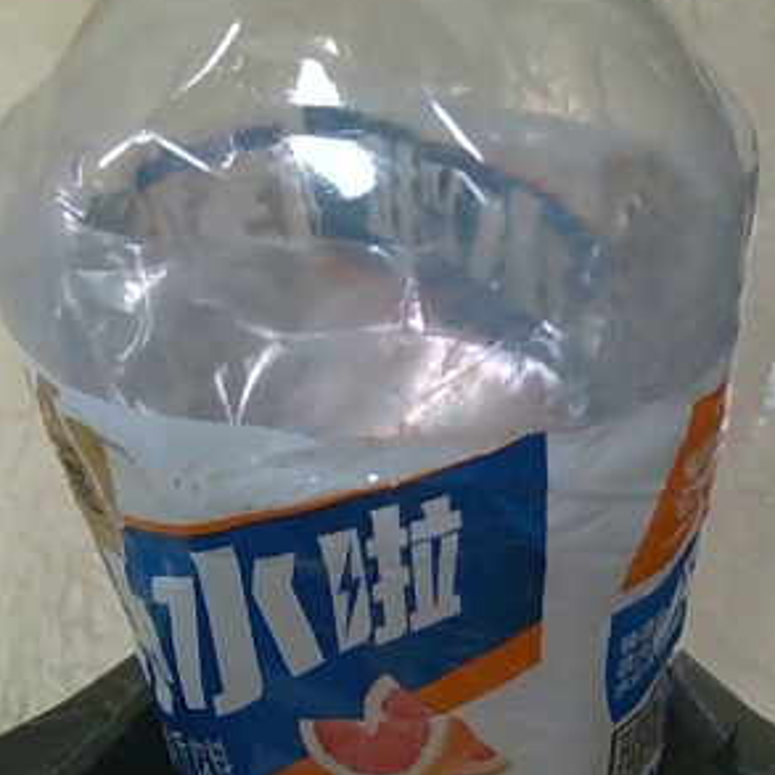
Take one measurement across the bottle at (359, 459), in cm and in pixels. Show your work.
True span ≈ 5.7 cm
Endpoints: (43, 420), (707, 503)
Apparent span = √((707 − 43)² + (503 − 420)²) = 669 px
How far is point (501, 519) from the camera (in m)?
0.079
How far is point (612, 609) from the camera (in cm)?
8.8
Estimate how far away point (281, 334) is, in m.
0.081
